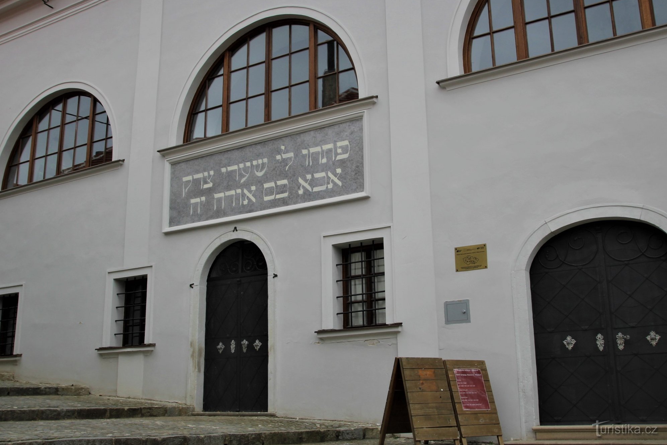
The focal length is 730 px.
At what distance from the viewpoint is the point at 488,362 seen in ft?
26.1

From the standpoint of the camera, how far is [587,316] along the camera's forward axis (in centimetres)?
772

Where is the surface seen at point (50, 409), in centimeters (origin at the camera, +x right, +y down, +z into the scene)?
(-313, 206, 802)

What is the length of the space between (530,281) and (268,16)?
18.0ft

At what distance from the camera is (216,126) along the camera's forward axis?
1104 centimetres

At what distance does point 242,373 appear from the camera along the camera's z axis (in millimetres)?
9950

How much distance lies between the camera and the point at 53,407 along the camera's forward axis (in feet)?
27.4

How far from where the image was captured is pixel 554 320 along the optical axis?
7.90 meters

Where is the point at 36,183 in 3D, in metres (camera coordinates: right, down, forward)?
(-5.11, -0.67, 12.48)

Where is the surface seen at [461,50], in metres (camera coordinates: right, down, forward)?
(1.58, -2.13, 8.96)

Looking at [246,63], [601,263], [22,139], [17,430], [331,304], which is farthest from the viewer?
[22,139]

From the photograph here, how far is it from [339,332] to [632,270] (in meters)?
3.42

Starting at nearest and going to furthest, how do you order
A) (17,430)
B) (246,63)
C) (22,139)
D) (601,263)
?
(17,430)
(601,263)
(246,63)
(22,139)

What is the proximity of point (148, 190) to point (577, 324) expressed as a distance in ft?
21.6

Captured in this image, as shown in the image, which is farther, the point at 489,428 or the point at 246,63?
the point at 246,63

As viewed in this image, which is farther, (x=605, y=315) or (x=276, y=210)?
(x=276, y=210)

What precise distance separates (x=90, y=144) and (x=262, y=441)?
23.4 feet

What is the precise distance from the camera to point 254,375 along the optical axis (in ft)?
32.3

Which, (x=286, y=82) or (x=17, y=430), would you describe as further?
(x=286, y=82)

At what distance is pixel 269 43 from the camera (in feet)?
35.4

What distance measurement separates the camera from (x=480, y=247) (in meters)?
8.24

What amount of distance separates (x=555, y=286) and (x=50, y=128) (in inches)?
373

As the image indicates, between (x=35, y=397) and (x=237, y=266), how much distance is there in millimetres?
3305
